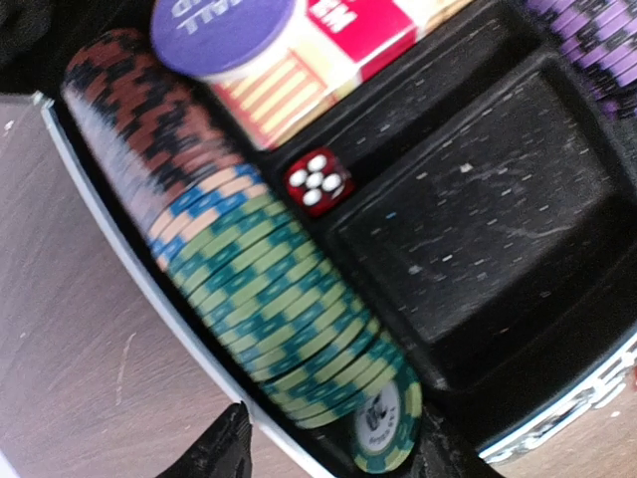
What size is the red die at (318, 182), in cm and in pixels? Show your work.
Real size ≈ 1.7 cm
Edge pixels: (299, 159), (336, 204)
Apparent size = sqrt((336 - 299)^2 + (204 - 159)^2) = 58 px
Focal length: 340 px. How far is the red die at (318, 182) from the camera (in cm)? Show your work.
Depth = focal length * real size / apparent size = 340 * 1.7 / 58 = 10.0 cm
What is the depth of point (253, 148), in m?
0.096
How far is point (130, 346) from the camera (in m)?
0.142
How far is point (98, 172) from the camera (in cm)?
9.8
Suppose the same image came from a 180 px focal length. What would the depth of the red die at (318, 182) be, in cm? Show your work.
Depth = focal length * real size / apparent size = 180 * 1.7 / 58 = 5.3 cm
